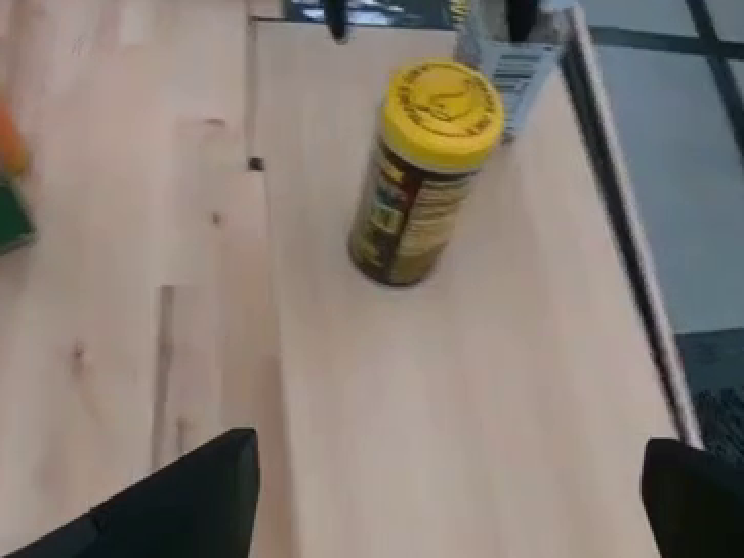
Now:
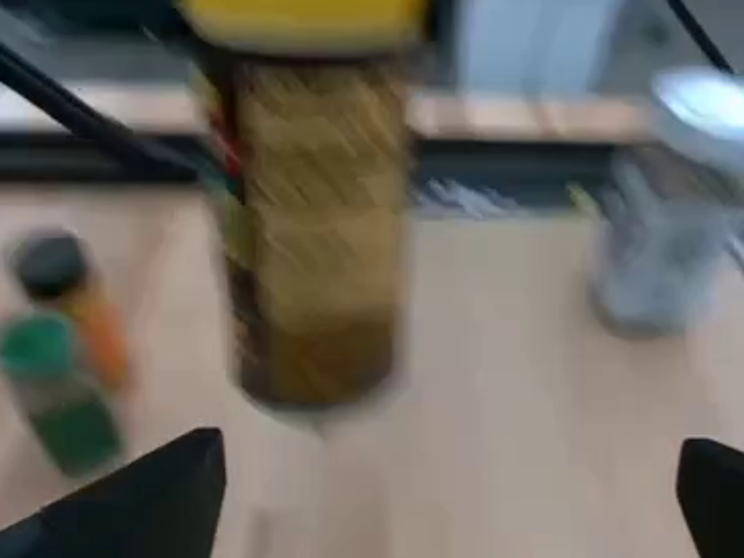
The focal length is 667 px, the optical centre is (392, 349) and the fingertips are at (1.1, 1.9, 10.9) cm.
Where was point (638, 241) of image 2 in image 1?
[477, 66]
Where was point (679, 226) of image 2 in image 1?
[507, 58]
